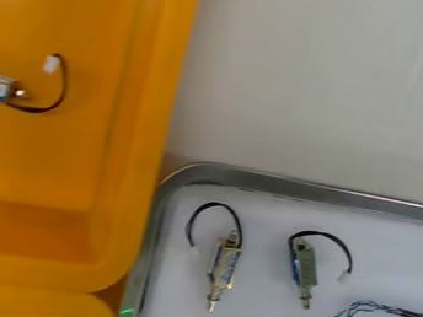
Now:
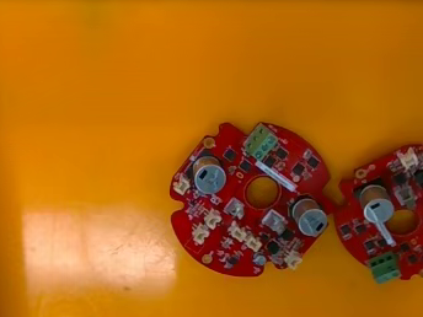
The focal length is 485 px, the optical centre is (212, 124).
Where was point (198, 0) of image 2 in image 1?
out of view
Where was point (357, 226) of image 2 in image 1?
out of view
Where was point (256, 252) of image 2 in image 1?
out of view
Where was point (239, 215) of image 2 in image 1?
out of view
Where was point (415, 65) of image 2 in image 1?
out of view
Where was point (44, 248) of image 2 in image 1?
out of view
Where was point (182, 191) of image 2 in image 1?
out of view
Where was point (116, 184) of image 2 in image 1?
out of view
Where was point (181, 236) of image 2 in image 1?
out of view
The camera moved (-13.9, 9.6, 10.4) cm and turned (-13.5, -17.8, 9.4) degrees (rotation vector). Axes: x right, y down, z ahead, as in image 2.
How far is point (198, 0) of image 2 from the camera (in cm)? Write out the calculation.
Match in image 1: out of view, so can't triangulate
Depth by eye ~ 23.8 cm
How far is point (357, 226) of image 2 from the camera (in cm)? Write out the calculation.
Match in image 1: out of view, so can't triangulate
Depth by eye ~ 28.5 cm
